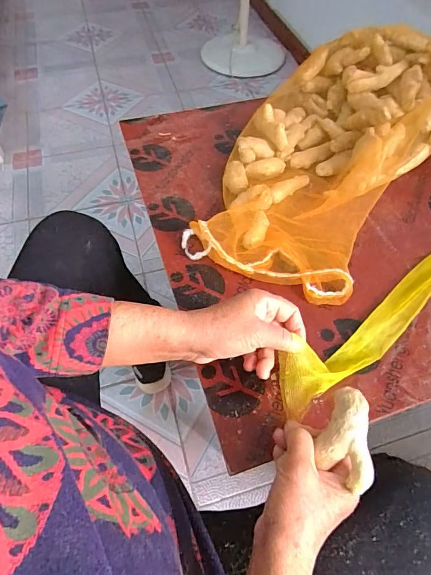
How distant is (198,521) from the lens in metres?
0.365

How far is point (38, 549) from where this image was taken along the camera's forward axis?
154mm

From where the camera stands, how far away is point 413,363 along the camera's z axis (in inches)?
16.66

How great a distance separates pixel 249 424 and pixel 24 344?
0.224 metres

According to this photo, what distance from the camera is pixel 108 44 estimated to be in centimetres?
185.2

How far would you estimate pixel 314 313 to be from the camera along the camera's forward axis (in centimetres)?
46.0

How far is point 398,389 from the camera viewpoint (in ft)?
1.328

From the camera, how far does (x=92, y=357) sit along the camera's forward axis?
1.102 feet

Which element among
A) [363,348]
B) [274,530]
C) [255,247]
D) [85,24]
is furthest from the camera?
[85,24]

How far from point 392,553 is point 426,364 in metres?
0.198

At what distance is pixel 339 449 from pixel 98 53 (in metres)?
2.093

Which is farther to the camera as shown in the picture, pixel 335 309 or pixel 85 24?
pixel 85 24

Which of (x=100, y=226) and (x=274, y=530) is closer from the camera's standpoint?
(x=274, y=530)

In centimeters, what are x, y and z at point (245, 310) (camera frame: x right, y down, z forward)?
(2.8, 2.1, 34.4)

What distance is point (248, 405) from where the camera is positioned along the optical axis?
15.42 inches

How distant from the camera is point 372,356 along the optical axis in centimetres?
41.7

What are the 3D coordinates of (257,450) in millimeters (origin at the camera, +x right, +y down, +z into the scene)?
(42, 160, 365)

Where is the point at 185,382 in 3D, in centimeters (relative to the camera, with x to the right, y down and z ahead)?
(-7.2, 22.7, 89.4)

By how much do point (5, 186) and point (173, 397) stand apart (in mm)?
952

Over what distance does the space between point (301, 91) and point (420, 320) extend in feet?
1.494

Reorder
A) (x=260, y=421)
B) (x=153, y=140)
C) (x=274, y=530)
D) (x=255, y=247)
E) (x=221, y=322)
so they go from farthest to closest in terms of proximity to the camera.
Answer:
(x=153, y=140)
(x=255, y=247)
(x=260, y=421)
(x=221, y=322)
(x=274, y=530)

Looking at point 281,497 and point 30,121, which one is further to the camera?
point 30,121

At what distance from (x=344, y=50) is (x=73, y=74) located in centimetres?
146.2
